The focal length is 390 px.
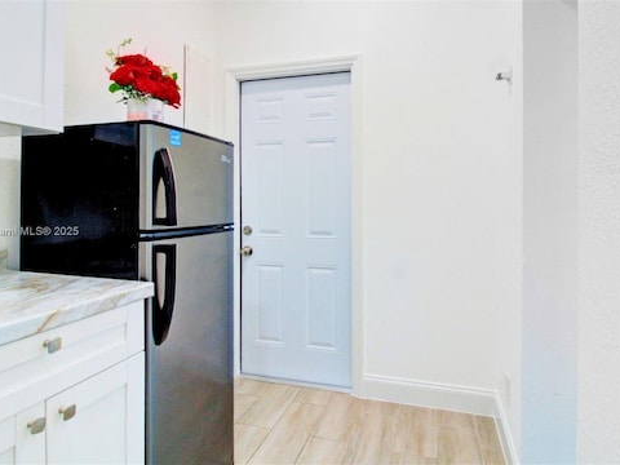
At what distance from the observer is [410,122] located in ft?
7.84

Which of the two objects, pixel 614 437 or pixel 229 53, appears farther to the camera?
pixel 229 53

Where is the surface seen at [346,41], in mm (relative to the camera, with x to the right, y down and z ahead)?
(241, -1231, 2509)

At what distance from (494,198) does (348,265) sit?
3.25 feet

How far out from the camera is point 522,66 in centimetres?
148

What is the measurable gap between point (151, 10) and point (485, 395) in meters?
2.94

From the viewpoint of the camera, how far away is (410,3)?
2369 millimetres

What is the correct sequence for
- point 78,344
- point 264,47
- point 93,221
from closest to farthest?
point 78,344 < point 93,221 < point 264,47

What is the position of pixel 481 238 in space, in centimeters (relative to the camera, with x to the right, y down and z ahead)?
(102, 3, 228)

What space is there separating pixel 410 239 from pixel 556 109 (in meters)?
1.14

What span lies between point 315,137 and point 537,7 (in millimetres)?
1460

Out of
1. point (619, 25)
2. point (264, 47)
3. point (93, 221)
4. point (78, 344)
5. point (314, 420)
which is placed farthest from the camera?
point (264, 47)

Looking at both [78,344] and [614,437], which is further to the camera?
[78,344]

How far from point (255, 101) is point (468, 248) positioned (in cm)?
176

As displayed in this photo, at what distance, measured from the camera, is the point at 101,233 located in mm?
1361

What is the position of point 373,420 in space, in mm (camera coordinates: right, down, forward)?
(372, 1086, 2238)

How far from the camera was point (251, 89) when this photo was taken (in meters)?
2.80

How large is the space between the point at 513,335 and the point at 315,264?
130 cm

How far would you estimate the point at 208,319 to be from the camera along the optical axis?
162 centimetres

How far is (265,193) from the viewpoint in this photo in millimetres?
2765

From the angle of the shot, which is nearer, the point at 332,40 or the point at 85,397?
the point at 85,397

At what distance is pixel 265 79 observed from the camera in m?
2.75

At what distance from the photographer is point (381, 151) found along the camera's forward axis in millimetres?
2453
